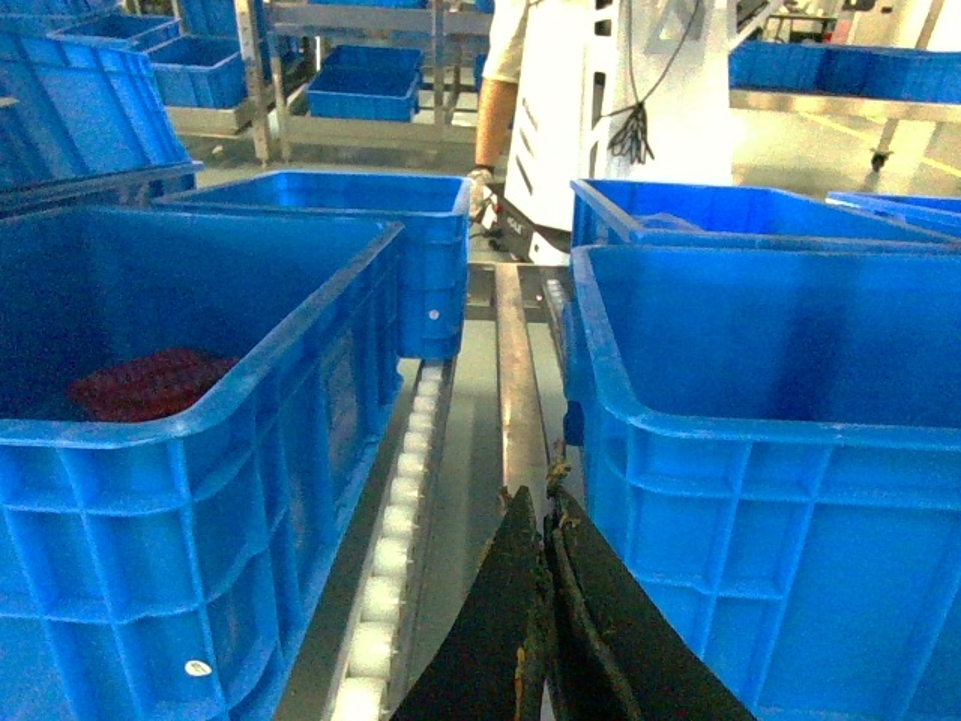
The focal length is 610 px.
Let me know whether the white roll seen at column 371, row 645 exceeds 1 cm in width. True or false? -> True
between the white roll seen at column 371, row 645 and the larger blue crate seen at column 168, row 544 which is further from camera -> The white roll
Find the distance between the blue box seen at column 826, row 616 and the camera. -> Around 252 mm
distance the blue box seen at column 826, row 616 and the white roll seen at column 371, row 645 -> Around 228 mm
